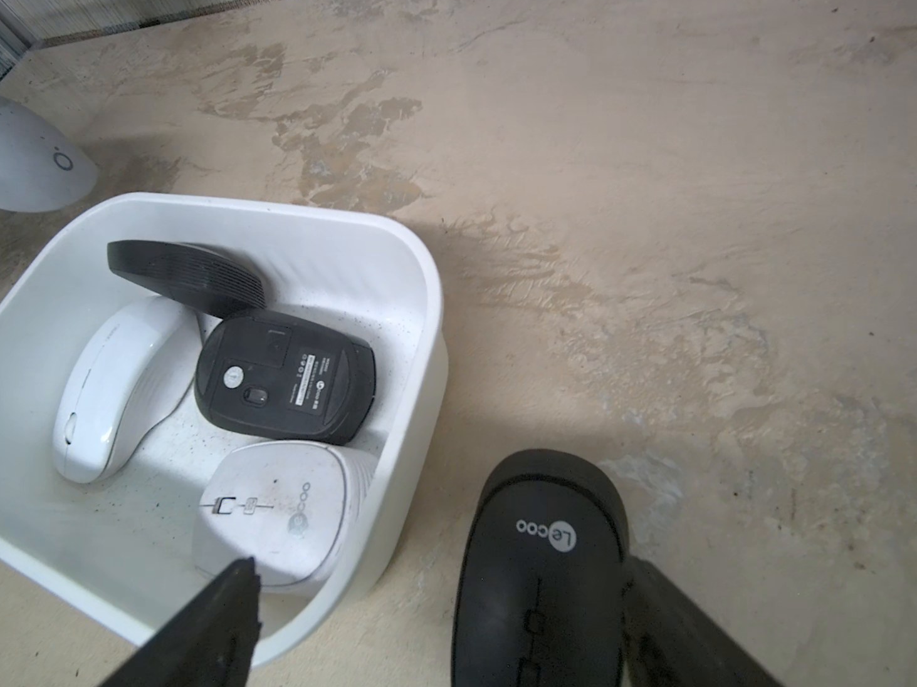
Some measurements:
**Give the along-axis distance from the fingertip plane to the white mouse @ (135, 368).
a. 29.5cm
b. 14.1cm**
b. 14.1cm

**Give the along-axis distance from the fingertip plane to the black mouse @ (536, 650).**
2.2cm.

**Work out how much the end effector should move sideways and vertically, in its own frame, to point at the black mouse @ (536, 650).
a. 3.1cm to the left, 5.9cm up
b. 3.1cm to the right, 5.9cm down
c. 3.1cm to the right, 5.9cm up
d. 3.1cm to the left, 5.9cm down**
b. 3.1cm to the right, 5.9cm down

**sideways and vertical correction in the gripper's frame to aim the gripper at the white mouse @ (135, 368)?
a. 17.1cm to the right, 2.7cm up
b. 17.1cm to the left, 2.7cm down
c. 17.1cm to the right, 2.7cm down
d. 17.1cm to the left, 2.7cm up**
b. 17.1cm to the left, 2.7cm down

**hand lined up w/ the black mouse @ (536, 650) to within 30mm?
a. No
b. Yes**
a. No

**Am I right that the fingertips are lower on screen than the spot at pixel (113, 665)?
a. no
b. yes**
a. no

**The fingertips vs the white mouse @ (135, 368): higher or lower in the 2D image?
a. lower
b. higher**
a. lower

